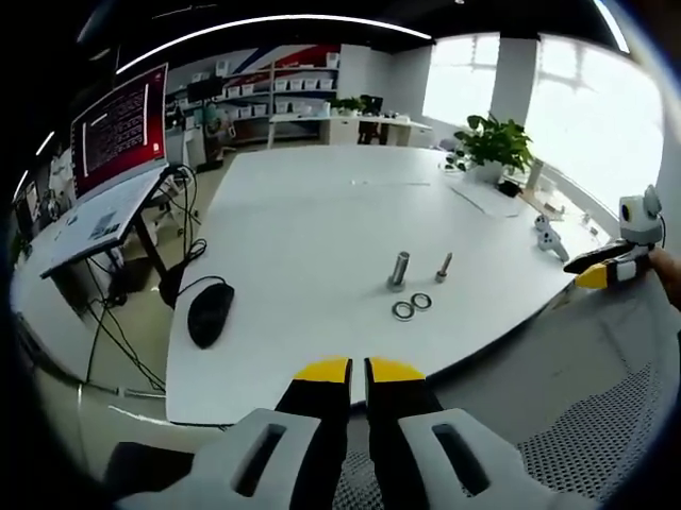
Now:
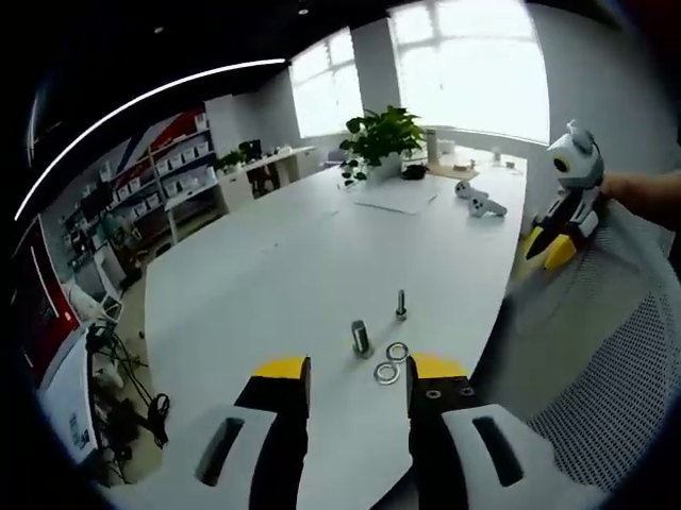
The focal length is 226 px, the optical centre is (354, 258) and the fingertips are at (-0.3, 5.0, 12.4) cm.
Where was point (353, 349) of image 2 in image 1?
[389, 278]
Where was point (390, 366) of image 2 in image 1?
[409, 307]
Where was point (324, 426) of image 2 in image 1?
[326, 325]
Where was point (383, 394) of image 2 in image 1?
[393, 327]
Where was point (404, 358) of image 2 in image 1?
[423, 310]
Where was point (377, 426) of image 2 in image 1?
[375, 345]
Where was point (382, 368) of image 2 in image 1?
[402, 305]
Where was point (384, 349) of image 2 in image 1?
[412, 293]
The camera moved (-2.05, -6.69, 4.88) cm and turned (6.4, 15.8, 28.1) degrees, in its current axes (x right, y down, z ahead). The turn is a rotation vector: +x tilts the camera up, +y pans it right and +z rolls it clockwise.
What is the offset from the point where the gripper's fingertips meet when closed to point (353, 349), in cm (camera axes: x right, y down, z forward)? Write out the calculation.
Same point in image 1: (389, 278)
Lens distortion: too large to triangulate
Estimated depth ~ 32.4 cm
Right of the camera ~ -0.1 cm
Down from the camera ~ 13.9 cm
From the fingertips = (right, down, depth) - fingertips = (-0.1, 13.9, 32.4) - (-0.3, 5.0, 12.4) = (0.2, 8.9, 20.0) cm
Between the fingers? no
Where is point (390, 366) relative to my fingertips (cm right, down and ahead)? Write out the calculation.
Same point in image 1: (409, 307)
Lens distortion: too large to triangulate
Estimated depth ~ 29.6 cm
Right of the camera ~ 5.1 cm
Down from the camera ~ 15.7 cm
From the fingertips = (right, down, depth) - fingertips = (5.1, 15.7, 29.6) - (-0.3, 5.0, 12.4) = (5.4, 10.7, 17.2) cm
Between the fingers? no
